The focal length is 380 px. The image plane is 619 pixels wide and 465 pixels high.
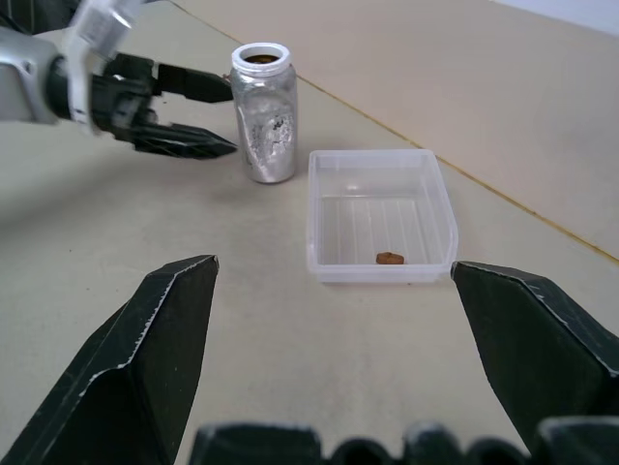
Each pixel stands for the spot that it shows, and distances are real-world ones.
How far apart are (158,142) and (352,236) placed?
16.7cm

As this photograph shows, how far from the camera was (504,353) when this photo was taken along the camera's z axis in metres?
0.080

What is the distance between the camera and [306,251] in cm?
29.9

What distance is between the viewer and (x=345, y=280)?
0.916 ft

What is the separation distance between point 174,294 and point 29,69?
0.287m

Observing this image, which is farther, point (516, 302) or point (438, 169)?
point (438, 169)

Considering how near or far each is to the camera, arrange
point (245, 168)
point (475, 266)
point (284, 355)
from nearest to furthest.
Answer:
point (475, 266), point (284, 355), point (245, 168)

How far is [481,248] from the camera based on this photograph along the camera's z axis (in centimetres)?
28.9

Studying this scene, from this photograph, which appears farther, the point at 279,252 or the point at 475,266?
the point at 279,252

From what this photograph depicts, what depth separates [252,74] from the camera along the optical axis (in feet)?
0.938

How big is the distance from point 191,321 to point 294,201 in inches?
10.13

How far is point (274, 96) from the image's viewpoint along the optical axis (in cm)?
29.9

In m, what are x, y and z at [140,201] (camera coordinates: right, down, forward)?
(-0.146, -0.028, 0.339)

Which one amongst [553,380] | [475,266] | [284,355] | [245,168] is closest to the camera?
[553,380]

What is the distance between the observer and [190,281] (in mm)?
82

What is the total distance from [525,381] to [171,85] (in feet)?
1.097

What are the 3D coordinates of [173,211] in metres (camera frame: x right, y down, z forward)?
(-0.114, -0.018, 0.330)

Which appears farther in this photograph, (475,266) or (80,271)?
(80,271)

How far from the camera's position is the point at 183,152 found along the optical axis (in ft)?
0.985

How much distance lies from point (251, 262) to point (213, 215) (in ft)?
0.201

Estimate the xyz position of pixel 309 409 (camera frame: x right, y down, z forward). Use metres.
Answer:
(0.003, 0.104, 0.225)

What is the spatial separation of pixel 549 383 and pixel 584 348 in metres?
0.011

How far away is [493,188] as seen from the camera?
33.2 cm
